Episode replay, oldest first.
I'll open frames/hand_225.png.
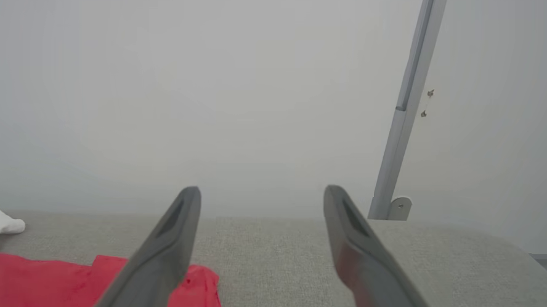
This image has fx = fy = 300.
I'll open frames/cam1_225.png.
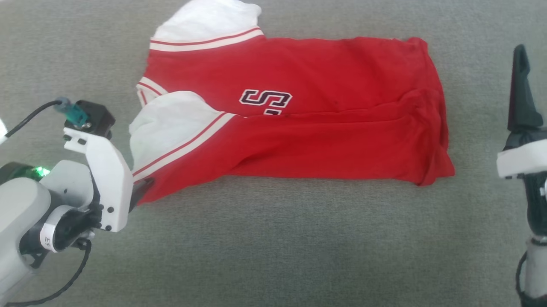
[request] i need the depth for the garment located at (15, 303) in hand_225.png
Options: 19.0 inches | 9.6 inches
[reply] 9.6 inches
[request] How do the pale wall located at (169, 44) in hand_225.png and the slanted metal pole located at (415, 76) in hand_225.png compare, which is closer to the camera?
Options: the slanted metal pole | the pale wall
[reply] the pale wall
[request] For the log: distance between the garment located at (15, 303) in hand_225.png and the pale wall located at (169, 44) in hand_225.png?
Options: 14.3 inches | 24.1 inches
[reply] 14.3 inches
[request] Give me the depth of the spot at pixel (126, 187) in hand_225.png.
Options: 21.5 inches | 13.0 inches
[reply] 21.5 inches
